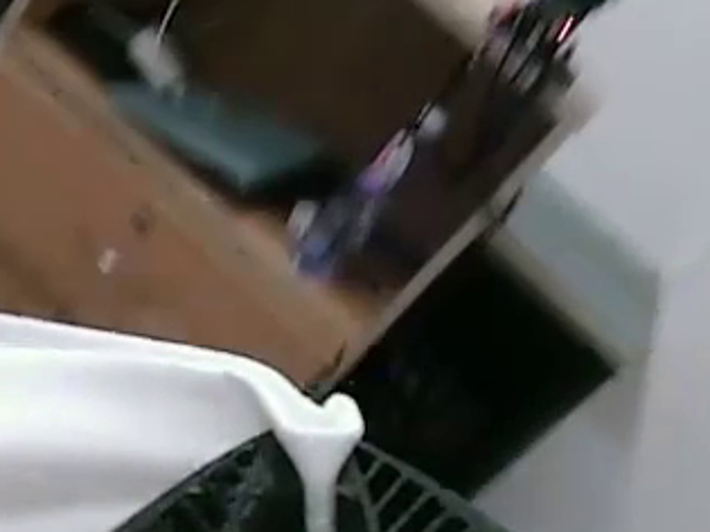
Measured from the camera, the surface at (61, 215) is 104.5 cm away.
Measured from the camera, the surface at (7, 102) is 102.0 cm away.
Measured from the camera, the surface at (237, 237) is 99.8 cm away.
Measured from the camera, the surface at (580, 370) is 127.3 cm away.
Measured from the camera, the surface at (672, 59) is 165.5 cm away.
